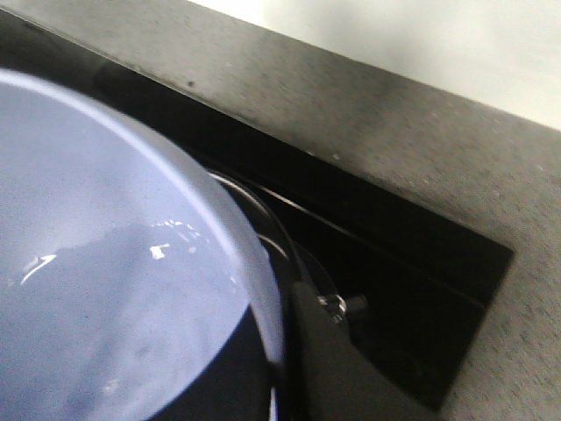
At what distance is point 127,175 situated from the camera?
0.138m

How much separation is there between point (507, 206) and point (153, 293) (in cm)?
28.4

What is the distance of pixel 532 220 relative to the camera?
1.069 ft

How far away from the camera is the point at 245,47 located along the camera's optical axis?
445 mm

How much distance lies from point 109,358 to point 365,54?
351mm

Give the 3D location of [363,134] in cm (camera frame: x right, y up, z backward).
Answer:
(7.1, 6.0, -38.3)

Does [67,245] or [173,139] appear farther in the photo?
[173,139]

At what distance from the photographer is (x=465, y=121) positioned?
1.196ft

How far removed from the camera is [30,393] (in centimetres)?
15.3

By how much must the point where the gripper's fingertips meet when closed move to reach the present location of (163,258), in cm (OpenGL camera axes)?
(-4.3, 1.2, -3.4)

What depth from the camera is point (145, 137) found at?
12.6 centimetres

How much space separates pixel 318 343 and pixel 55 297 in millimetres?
117

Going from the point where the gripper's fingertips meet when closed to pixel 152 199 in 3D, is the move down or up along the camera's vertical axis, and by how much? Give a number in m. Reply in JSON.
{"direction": "up", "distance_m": 0.032}

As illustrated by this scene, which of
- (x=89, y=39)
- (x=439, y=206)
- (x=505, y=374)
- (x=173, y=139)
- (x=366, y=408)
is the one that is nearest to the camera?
(x=366, y=408)

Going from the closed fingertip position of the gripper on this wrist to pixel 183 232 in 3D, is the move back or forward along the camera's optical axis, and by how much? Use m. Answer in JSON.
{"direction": "forward", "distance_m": 0.026}

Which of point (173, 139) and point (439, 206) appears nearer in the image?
point (439, 206)

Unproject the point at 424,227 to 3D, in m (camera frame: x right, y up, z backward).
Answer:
(0.110, -0.020, -0.337)

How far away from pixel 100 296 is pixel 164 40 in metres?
0.388

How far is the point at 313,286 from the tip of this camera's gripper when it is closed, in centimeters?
20.3

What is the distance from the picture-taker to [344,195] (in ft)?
1.184

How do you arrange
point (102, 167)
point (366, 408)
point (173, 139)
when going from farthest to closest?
point (173, 139)
point (102, 167)
point (366, 408)

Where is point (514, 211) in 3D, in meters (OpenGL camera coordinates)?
(0.177, -0.008, -0.331)

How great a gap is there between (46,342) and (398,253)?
0.821 ft

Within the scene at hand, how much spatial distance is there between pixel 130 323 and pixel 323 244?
0.213 metres

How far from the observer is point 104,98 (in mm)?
465

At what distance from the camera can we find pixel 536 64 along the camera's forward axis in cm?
32.2
